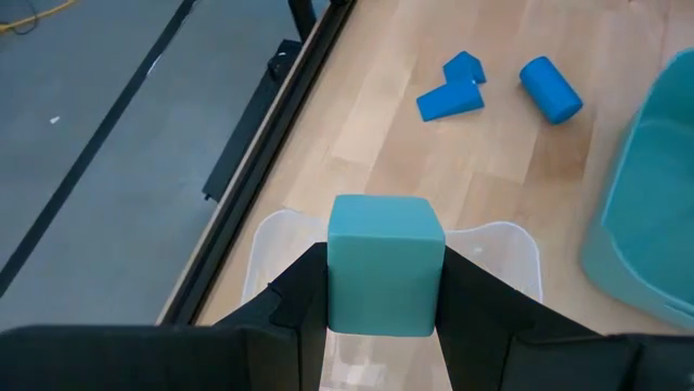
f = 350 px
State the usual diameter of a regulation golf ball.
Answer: about 43 mm
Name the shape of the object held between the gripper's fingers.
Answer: a cube
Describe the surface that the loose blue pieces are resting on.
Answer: They are resting on a light wooden tabletop.
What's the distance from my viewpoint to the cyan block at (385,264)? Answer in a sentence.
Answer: It's about 87 mm away.
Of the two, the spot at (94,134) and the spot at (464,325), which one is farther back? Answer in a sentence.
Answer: The spot at (94,134) is the more distant one.
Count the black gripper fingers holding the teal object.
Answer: two
